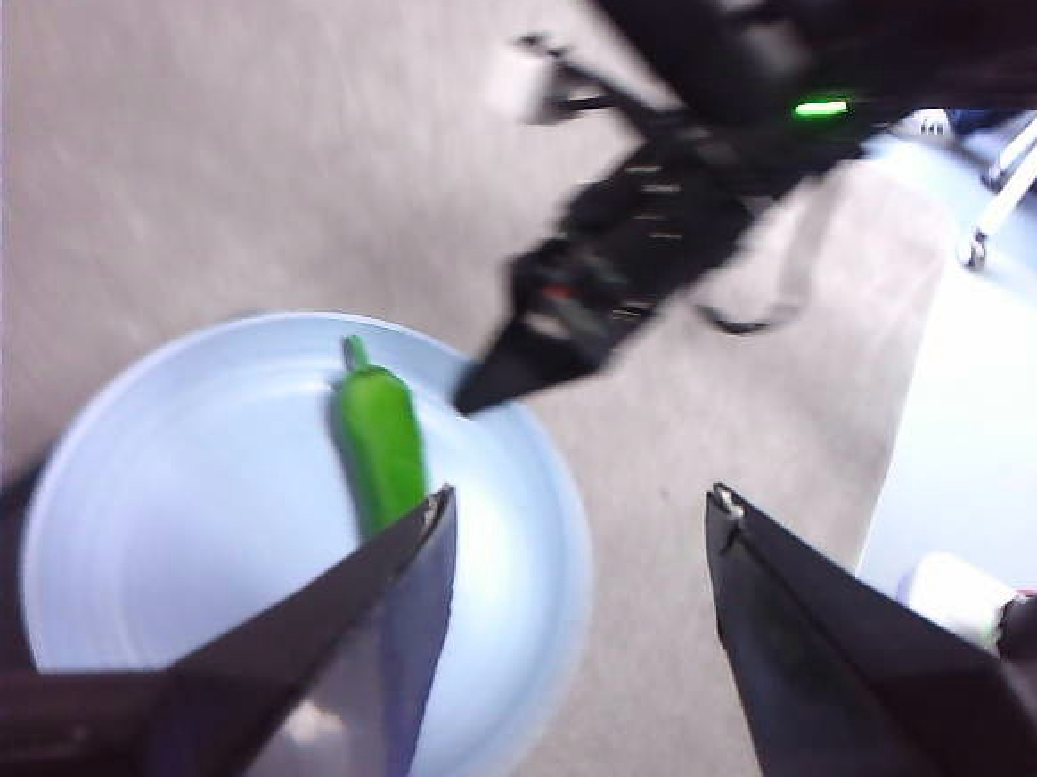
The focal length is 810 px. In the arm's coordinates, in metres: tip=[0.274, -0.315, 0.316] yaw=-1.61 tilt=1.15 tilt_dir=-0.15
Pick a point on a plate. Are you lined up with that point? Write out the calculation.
Plate: at (163, 512)
Going straight down, the gripper lands: below the picture
Error right in the picture: about -0.116 m
Error up in the picture: about 0.101 m
Picture right, in the arm's axes = (cos(yaw), sin(yaw)) = (cos(-1.61), sin(-1.61)) = (-0.039, -0.999)
Picture up, in the arm's axes = (-sin(yaw), cos(yaw)) = (0.999, -0.039)
Move = error right * picture right + error up * picture up = -0.116 * (-0.039, -0.999) + 0.101 * (0.999, -0.039) = (0.105, 0.112) m
Goal = tip + move = (0.274, -0.315) + (0.105, 0.112) = (0.379, -0.203) m
Length of the move = sqrt(0.105^2 + 0.112^2) = 0.154 m
Lined up (within 0.02 m)? 0.154 >= 0.02, so no
